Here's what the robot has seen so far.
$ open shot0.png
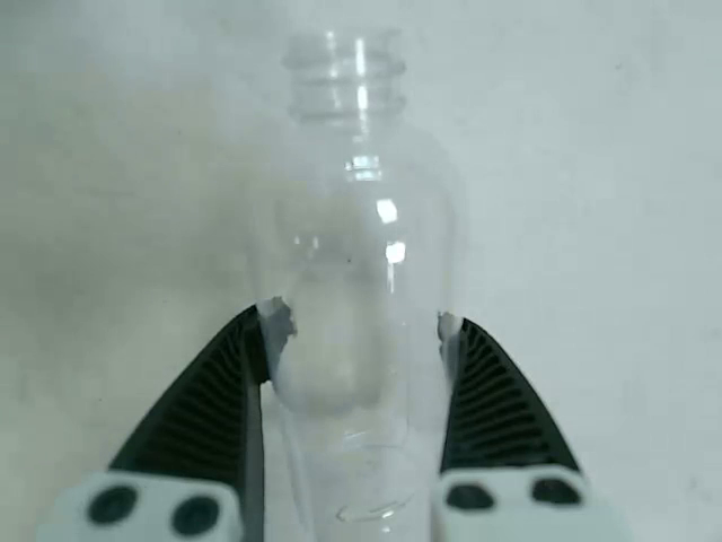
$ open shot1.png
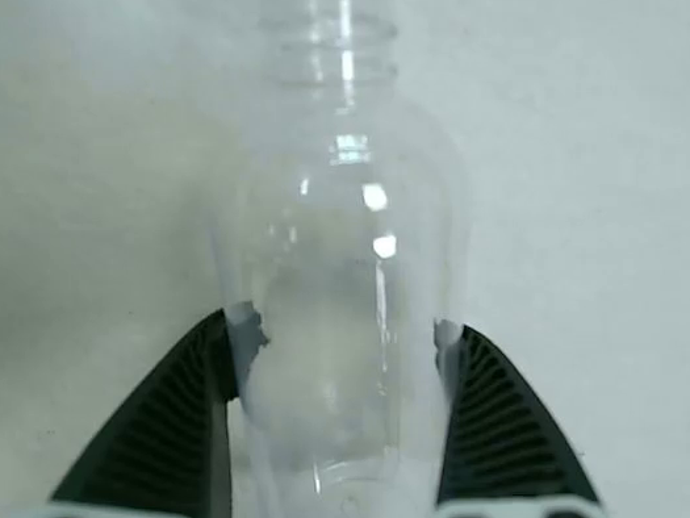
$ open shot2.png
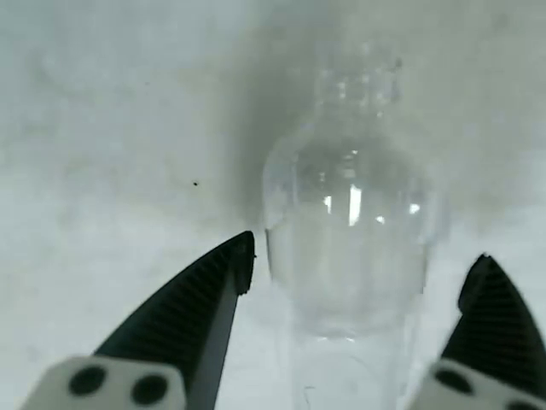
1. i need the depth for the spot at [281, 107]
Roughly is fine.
It's roughly 13cm from the lens.
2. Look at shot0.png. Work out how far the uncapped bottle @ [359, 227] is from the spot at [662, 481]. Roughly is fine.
They're about 15cm apart.
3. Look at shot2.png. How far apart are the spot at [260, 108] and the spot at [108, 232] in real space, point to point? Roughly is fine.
Straight line: 8cm.
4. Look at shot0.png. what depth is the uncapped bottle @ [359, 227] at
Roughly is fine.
Roughly 14cm from the viewpoint.
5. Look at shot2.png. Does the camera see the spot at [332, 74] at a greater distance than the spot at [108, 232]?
Nope
